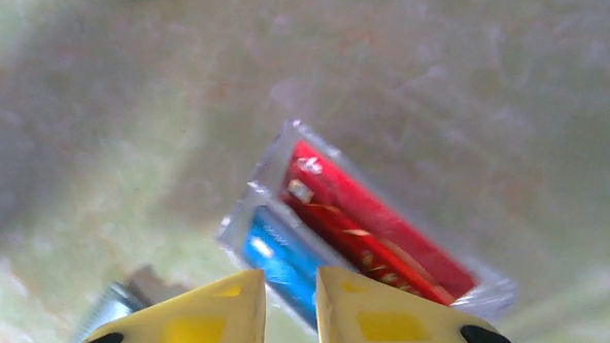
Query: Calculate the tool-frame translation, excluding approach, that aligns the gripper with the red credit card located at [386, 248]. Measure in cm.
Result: Right 3.9 cm / down 3.7 cm.
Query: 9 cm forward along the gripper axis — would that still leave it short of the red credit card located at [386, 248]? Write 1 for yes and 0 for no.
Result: 0
